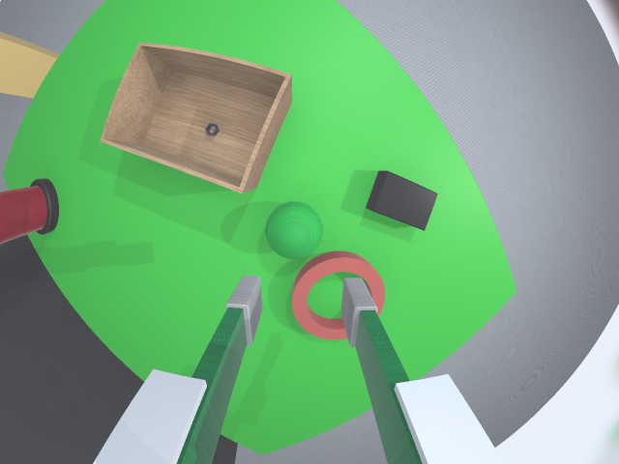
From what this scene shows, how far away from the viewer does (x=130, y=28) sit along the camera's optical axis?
0.629ft

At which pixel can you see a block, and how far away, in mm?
[401, 199], 244 mm

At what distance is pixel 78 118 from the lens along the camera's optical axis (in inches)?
8.44

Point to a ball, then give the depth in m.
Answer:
(294, 230), 0.215 m

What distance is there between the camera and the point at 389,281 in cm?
29.5

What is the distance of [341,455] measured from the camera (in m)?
1.389

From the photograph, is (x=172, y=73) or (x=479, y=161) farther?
(x=479, y=161)

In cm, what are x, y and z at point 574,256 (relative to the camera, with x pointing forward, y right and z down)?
(113.6, 210.9, 19.6)

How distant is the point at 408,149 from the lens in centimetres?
25.9

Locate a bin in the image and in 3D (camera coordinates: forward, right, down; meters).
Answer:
(195, 98), at (0.227, -0.127, -0.149)

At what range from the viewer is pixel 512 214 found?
100.1cm

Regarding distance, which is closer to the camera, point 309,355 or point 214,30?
point 214,30

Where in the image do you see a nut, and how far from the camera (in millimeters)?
(208, 130), 234 millimeters

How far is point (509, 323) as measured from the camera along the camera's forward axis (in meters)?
1.181

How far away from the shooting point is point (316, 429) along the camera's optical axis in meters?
0.362

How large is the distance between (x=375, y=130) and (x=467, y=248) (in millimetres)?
204

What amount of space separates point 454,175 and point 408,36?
0.970m

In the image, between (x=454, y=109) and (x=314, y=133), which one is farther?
(x=454, y=109)

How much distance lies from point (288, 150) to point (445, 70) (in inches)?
41.85

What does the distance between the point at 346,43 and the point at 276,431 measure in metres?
0.620

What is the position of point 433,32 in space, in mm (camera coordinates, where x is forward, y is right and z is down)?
(774, 574, -922)
